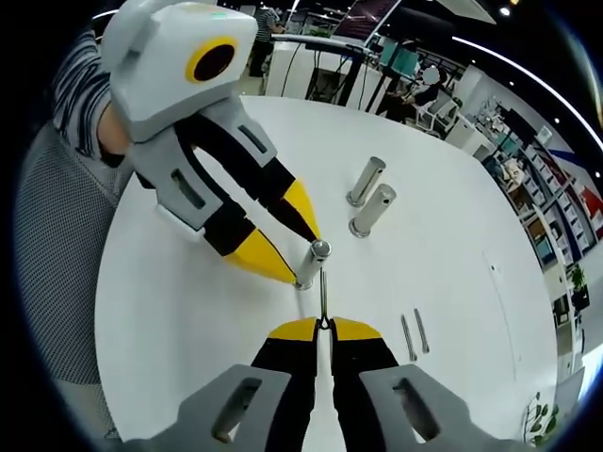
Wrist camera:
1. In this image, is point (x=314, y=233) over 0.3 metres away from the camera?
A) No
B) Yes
A
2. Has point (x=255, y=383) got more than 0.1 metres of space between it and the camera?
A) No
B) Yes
A
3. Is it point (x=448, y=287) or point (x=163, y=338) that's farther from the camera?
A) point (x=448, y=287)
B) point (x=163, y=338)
A
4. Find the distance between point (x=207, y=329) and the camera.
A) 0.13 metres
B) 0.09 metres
A
